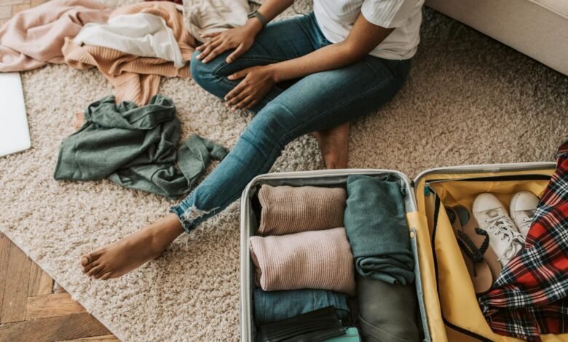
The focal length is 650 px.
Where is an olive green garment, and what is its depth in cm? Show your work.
Location: (135, 148)
Opposite edges: (62, 141), (224, 156)
Span in pixels = √((224 − 62)² + (156 − 141)²) = 163 px
Real span ≈ 43.7 cm
Depth = focal length × real span / span in pixels = 650 × 43.7 / 163 = 174.3 cm
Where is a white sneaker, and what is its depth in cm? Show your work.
Location: (497, 227)
Opposite edges: (480, 194), (513, 256)
Span in pixels = √((513 − 480)² + (256 − 194)²) = 70 px
Real span ≈ 16.4 cm
Depth = focal length × real span / span in pixels = 650 × 16.4 / 70 = 152.3 cm
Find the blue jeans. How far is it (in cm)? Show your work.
Location: (285, 107)
Opposite edges: (170, 209), (375, 57)
Span in pixels = √((375 − 170)² + (209 − 57)²) = 255 px
Real span ≈ 63.4 cm
Depth = focal length × real span / span in pixels = 650 × 63.4 / 255 = 161.6 cm
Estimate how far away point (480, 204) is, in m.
1.534
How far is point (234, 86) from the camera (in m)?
1.740
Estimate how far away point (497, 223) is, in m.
1.508
